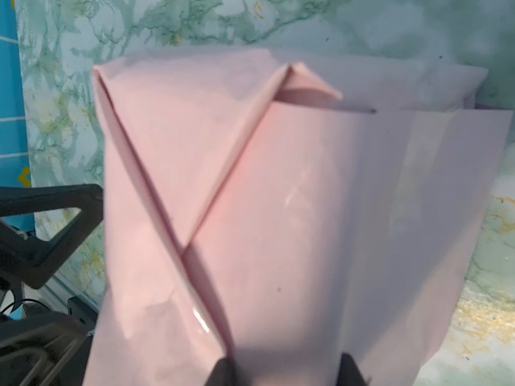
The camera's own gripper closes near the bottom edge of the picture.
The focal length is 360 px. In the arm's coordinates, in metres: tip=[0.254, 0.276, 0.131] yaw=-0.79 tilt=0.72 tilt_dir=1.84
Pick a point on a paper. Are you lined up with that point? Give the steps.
Paper: at (299, 175)
Spot straight below the gripper: (277, 374)
Offset right in the picture ≈ 0.012 m
Offset up in the picture ≈ 0.052 m
Picture right, in the arm's axes = (cos(yaw), sin(yaw)) = (cos(-0.79), sin(-0.79)) = (0.704, -0.710)
Picture up, in the arm's axes = (-sin(yaw), cos(yaw)) = (0.710, 0.704)
Move = offset right × picture right + offset up × picture up = 0.012 × (0.704, -0.710) + 0.052 × (0.710, 0.704) = (0.045, 0.028) m
Target = tip + move = (0.254, 0.276) + (0.045, 0.028) = (0.299, 0.304) m
Length of the move = √(0.045² + 0.028²) = 0.053 m
Lined up (within 0.02 m)? 0.053 ≥ 0.02, so no
